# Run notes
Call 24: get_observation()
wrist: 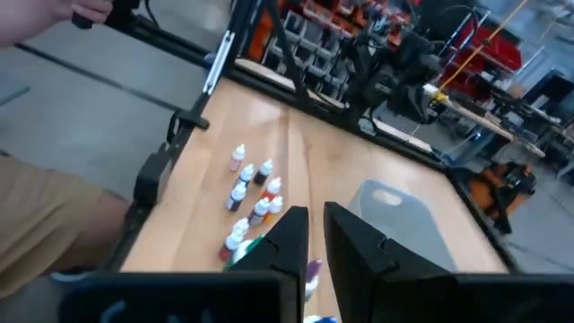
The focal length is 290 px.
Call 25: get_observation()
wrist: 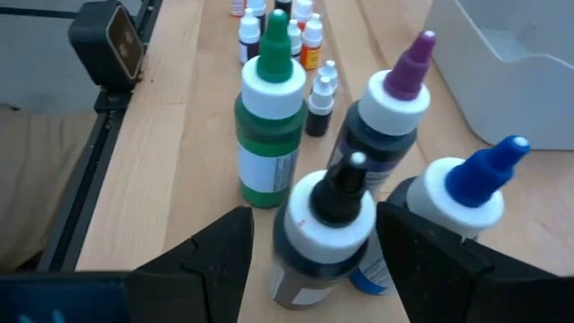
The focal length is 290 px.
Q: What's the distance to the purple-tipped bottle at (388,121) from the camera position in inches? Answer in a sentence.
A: The purple-tipped bottle at (388,121) lies at roughly 4.7 in from the camera.
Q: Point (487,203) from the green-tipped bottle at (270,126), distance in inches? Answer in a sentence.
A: From point (487,203) to the green-tipped bottle at (270,126) it is 3.3 in.
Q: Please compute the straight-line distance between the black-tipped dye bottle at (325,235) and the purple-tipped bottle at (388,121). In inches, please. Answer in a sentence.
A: The purple-tipped bottle at (388,121) lies at a distance from the black-tipped dye bottle at (325,235) of about 2.3 in.
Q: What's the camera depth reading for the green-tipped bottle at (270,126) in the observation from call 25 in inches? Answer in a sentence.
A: The green-tipped bottle at (270,126) in the observation from call 25 has a depth from the camera of 5.0 in.
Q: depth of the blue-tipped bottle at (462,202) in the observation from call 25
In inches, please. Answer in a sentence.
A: The distance between the lens and the blue-tipped bottle at (462,202) in the observation from call 25 is 3.6 in.
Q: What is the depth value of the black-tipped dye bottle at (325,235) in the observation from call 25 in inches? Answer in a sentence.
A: Looking through the camera, the black-tipped dye bottle at (325,235) in the observation from call 25 is about 3.5 in away.
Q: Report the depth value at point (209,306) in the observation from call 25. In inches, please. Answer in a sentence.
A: Seen from the camera, point (209,306) in the observation from call 25 lies at a depth of 2.5 in.
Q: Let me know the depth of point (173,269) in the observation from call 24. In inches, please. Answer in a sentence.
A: The range from the camera to point (173,269) in the observation from call 24 is 12.3 in.
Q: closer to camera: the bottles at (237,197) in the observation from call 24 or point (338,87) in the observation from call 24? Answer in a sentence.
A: Of the bottles at (237,197) in the observation from call 24 and point (338,87) in the observation from call 24, the shallower in depth is the bottles at (237,197) in the observation from call 24.
